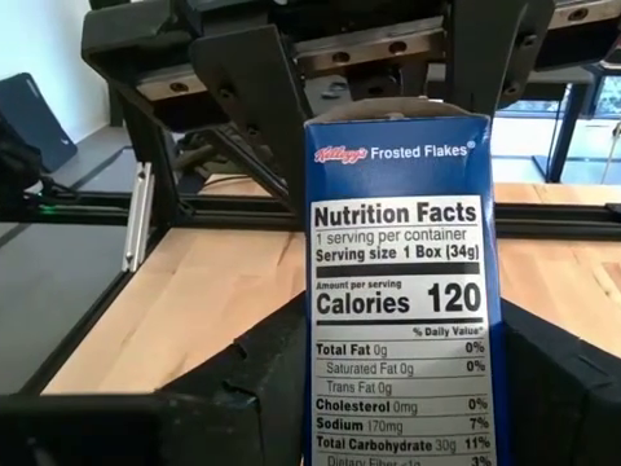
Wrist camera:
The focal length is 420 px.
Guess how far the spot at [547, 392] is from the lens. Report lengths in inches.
2.5 inches
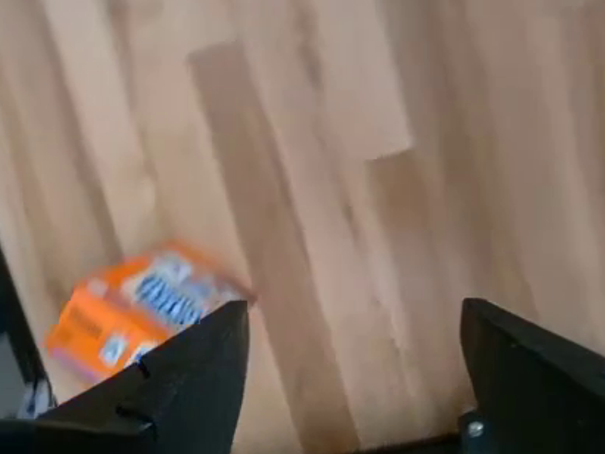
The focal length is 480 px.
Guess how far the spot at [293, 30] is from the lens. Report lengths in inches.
12.6 inches
